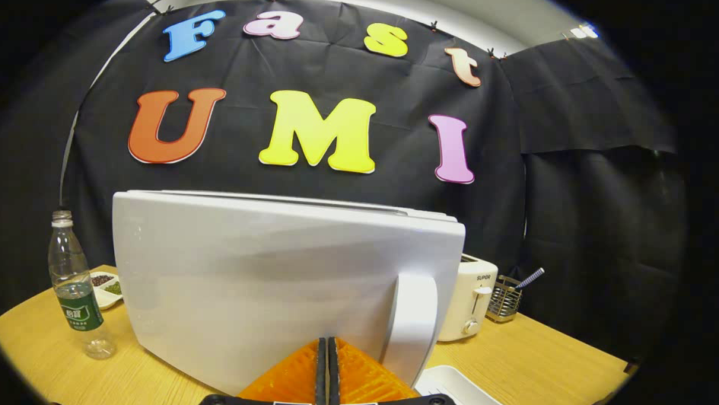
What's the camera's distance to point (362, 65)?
75.5 cm.
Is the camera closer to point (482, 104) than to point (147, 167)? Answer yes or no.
No.
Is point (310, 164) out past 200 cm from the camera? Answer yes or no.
No.
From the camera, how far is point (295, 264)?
13.1 cm.
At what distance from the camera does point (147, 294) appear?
13.7 cm.
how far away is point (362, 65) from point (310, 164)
47.8 cm.
